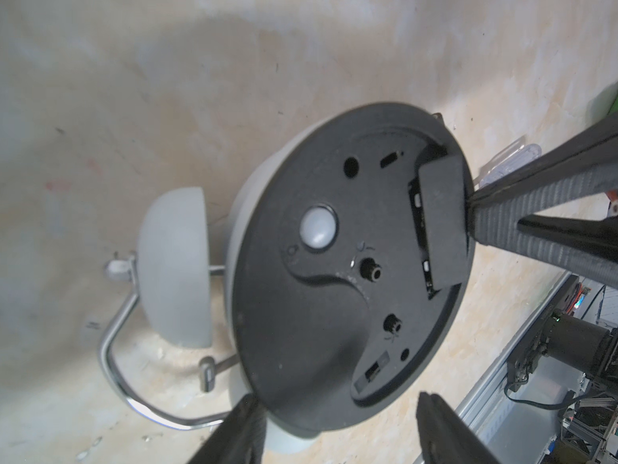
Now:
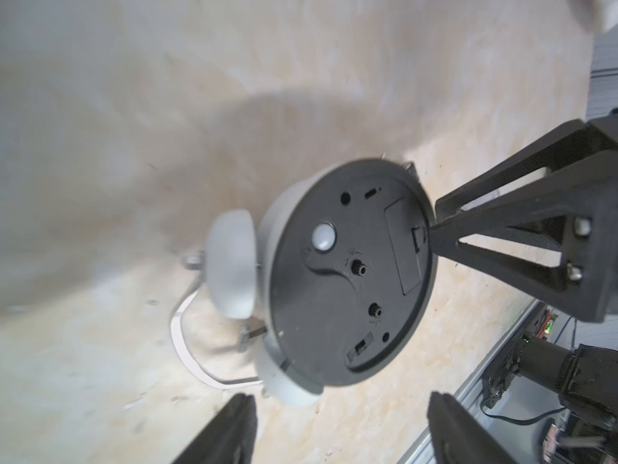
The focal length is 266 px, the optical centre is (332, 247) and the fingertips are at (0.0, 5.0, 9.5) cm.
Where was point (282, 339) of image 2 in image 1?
[257, 383]
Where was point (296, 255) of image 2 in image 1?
[274, 258]
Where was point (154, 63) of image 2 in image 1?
out of view
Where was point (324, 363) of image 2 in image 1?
[322, 403]
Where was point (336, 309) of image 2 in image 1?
[338, 331]
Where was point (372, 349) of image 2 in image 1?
[388, 371]
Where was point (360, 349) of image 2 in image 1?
[371, 375]
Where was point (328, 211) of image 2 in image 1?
[324, 188]
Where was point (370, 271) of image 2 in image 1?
[387, 273]
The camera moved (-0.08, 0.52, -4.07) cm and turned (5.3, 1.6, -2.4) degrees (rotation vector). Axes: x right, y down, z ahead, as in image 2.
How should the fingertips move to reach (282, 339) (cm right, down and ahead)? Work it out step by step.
In image 1: (257, 383)
Lens distortion: small
Corrected for the turn = (257, 383) rotated by (-5.3, -1.6, 2.4) degrees = (238, 413)
Parallax in y = 413 − 339 = 74 px
Pixels from centre = 413 − 247 = 166 px
Depth = (focal length × move down − pixels from centre × move ahead) ÷ parallax = (266 × 0.52 − 166 × (-4.07)) ÷ 74 = (138.32 − (-675.62)) ÷ 74 = 813.94 ÷ 74 = 11.0 cm
Right of the camera ≈ -2.1 cm
Down from the camera ≈ 3.5 cm
Offset = (right, down, depth) − fingertips = (-2.1, 3.5, 11.0) − (0.0, 5.0, 9.5) = (-2.1, -1.5, 1.5) cm
If I closed now, would that point be between the fingertips? no
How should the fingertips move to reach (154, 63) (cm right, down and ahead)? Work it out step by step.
In image 1: out of view, so can't triangulate
Depth ≈ 11.2 cm
Right of the camera ≈ -7.5 cm
Down from the camera ≈ -7.3 cm
Offset = (right, down, depth) − fingertips = (-7.5, -7.3, 11.2) − (0.0, 5.0, 9.5) = (-7.5, -12.3, 1.7) cm
If I closed now, would that point be between the fingertips? no
